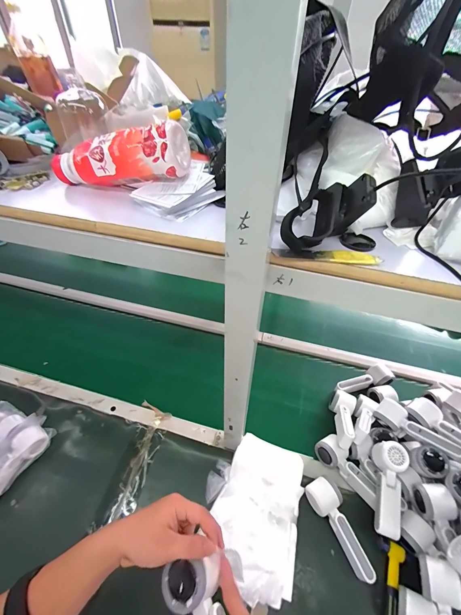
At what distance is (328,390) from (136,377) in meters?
0.57

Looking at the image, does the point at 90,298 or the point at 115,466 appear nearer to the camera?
the point at 115,466

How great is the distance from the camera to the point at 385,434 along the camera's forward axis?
25.19 inches

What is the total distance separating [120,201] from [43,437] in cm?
58.8

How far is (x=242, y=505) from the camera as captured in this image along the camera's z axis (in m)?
0.53

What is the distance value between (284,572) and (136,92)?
39.56 inches

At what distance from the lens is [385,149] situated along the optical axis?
33.3 centimetres

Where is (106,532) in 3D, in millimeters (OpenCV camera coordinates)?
(-150, 273, 330)

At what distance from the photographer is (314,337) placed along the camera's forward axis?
3.419 ft

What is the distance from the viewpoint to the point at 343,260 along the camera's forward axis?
27.9 centimetres

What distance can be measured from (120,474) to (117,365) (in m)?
0.34

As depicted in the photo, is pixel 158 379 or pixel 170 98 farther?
pixel 158 379

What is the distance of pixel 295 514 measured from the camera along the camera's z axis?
21.31 inches

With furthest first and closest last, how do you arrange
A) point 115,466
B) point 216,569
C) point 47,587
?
point 115,466
point 216,569
point 47,587

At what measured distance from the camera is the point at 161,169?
347mm

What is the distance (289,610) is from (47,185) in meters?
0.81

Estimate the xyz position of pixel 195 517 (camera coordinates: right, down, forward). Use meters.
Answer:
(-0.044, 0.267, 0.345)

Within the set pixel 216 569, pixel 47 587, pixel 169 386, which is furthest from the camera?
pixel 169 386

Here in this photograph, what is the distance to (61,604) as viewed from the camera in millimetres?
296

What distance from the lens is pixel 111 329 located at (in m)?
0.93

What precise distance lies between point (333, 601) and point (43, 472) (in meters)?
0.65

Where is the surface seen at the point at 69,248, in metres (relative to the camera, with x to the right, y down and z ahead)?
(-0.218, -0.080, 0.368)

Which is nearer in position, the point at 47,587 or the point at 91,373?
the point at 47,587
